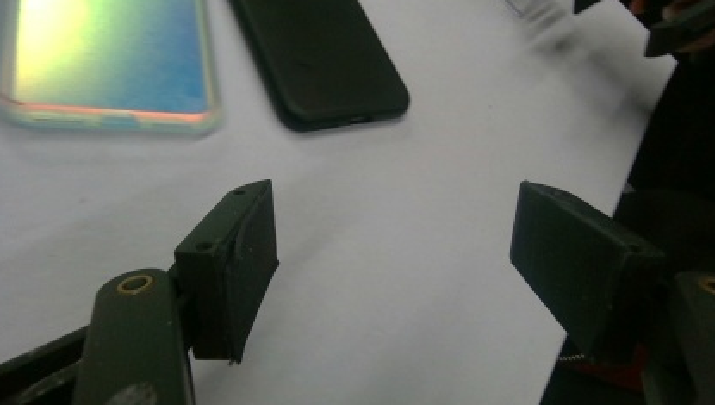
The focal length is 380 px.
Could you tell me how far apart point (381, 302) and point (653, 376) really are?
Estimated: 102 millimetres.

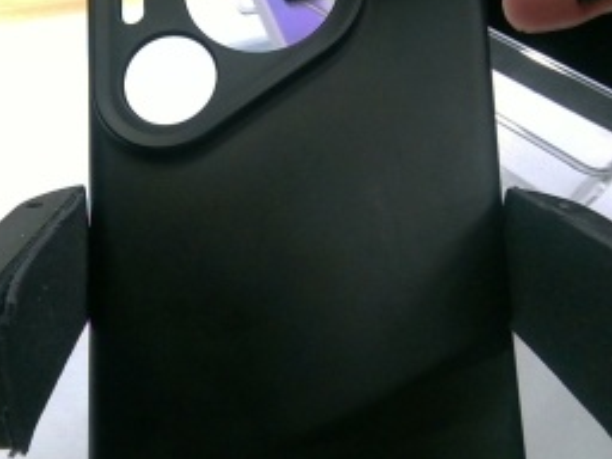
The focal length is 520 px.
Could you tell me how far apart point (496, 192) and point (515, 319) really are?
Estimated: 23 millimetres.

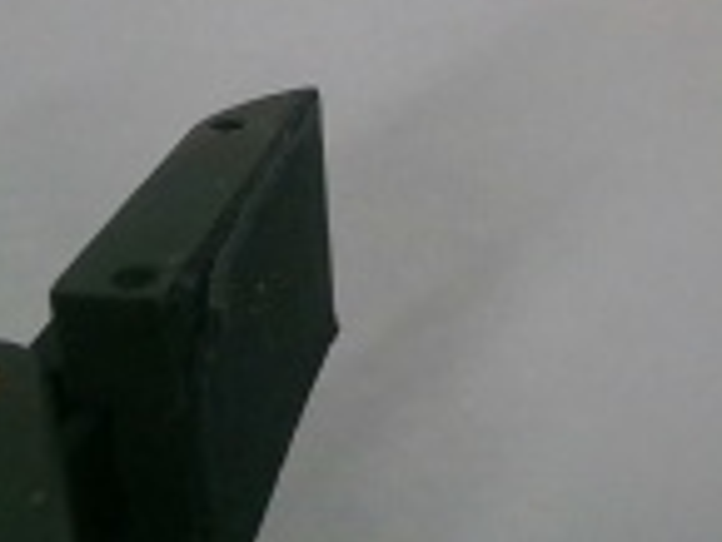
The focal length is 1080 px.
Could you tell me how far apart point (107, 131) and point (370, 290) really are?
Estimated: 44 millimetres.

